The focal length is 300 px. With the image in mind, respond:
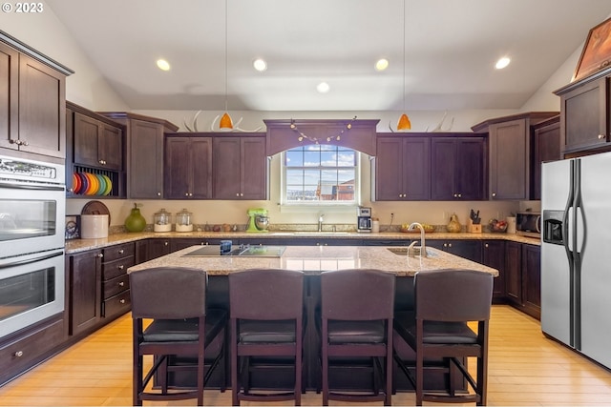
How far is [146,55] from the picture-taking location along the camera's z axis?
396 centimetres

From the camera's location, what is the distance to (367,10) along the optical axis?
3424mm

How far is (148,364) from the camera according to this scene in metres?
2.53

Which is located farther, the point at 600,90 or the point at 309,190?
the point at 309,190

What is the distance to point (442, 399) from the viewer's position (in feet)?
5.68

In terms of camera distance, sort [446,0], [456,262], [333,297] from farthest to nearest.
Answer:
1. [446,0]
2. [456,262]
3. [333,297]

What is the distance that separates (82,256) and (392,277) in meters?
2.94

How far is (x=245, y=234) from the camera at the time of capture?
13.7ft

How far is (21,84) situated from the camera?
7.60 ft

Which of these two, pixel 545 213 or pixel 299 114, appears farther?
pixel 299 114

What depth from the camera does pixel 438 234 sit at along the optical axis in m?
4.20

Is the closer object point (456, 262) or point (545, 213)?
point (456, 262)

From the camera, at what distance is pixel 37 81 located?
2.46 meters

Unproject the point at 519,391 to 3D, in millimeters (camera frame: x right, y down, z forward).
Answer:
(1546, 1357, 2168)

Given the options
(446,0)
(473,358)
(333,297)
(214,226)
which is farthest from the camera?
(214,226)

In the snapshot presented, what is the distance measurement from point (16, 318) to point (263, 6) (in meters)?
3.70

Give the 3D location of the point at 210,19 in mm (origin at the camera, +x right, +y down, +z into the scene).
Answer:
(-1118, -2168, 3535)

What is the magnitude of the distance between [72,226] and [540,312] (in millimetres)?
5510

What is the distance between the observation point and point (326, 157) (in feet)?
16.4

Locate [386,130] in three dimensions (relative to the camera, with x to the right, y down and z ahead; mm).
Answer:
(1273, -1160, 4742)

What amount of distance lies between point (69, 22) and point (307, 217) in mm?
3934

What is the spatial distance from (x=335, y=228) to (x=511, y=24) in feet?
11.2

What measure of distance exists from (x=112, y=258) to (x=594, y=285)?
4617mm
